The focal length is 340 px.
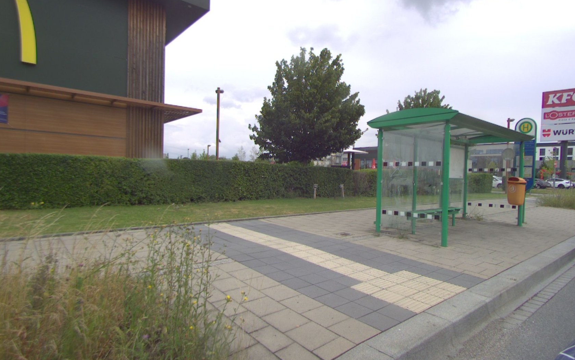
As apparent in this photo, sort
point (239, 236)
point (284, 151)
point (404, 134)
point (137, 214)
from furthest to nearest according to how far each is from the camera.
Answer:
point (284, 151) → point (137, 214) → point (404, 134) → point (239, 236)

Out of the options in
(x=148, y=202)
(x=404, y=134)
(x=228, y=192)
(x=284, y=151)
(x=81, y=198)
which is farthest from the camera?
(x=284, y=151)

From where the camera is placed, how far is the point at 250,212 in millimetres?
9293

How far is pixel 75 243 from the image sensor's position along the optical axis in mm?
5475

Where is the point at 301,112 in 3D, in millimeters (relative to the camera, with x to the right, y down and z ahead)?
(568, -2569, 13549)

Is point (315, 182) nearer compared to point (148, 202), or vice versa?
point (148, 202)

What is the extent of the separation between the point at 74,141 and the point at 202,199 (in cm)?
696

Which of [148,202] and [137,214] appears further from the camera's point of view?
[148,202]

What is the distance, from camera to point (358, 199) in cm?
1396

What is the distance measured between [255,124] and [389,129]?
9509 mm

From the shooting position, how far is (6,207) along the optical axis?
28.0ft

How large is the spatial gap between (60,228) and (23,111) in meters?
9.79

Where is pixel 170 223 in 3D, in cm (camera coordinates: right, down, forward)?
(-248, 88, 728)

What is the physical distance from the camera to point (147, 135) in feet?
53.6

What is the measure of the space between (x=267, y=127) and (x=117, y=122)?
693cm

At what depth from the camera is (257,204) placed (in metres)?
11.1

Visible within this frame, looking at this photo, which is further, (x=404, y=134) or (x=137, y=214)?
(x=137, y=214)

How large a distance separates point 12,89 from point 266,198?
1041cm

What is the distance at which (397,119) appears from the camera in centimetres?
699

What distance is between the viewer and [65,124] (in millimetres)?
14334

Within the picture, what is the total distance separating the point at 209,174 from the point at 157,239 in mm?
5903

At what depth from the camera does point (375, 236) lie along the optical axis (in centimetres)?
678

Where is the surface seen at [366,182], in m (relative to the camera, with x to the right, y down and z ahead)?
(3.98, 0.10, 17.01)
